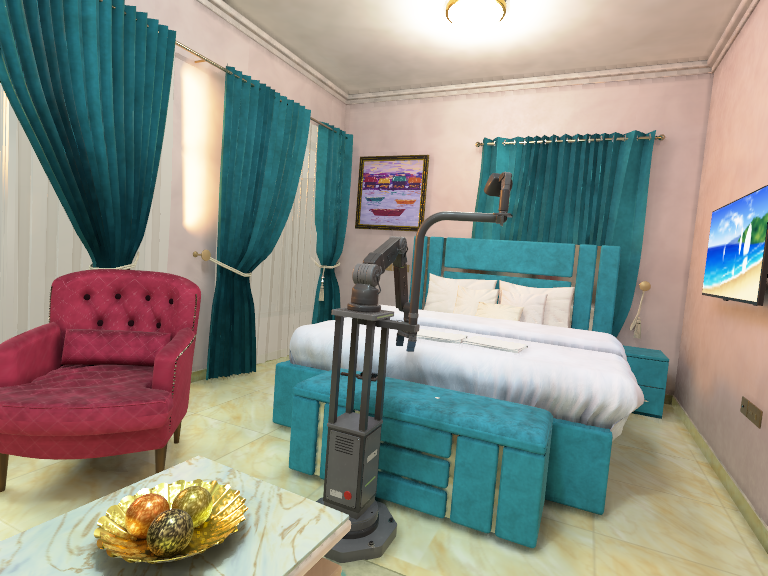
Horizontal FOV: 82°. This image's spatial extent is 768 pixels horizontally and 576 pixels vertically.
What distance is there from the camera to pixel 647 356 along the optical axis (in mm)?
3535

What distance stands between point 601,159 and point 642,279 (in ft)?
3.813

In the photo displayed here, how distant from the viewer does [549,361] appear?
2266 mm

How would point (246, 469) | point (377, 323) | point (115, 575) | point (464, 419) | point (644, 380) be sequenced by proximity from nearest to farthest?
point (115, 575)
point (377, 323)
point (464, 419)
point (246, 469)
point (644, 380)

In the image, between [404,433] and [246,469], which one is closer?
[404,433]

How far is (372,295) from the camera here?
1684 mm

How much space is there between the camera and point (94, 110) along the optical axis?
8.309ft

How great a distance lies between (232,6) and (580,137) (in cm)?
321.4

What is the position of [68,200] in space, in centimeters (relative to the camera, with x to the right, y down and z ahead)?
(-178.7, -49.6, 248.3)

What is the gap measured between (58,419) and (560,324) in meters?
3.661

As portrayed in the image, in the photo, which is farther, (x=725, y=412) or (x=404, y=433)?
(x=725, y=412)

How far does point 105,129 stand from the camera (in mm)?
2609

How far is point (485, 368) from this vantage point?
89.12 inches

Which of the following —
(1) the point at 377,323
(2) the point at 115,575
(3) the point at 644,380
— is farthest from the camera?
(3) the point at 644,380

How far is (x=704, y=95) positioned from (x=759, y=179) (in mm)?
1836

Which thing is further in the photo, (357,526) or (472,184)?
(472,184)

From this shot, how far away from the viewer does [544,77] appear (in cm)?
424.4

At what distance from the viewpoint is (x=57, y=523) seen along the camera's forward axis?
1.021 metres

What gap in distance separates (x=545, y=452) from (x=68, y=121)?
9.520 feet

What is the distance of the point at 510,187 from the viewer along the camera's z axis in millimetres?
1546

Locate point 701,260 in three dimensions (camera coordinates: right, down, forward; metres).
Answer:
(2.527, -0.219, 3.489)

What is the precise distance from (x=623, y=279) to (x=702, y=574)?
2.826 m

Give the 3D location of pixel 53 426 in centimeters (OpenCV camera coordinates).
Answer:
(-126.5, 53.0, 167.9)
